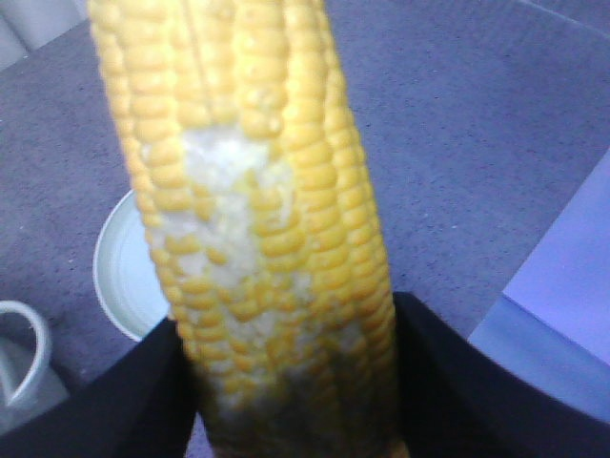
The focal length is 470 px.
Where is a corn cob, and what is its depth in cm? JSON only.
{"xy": [235, 128], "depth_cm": 8.7}
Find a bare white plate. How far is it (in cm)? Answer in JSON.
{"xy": [134, 302], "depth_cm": 42.5}
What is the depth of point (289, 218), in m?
0.092
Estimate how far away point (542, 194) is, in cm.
48.5
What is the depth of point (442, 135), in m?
0.527
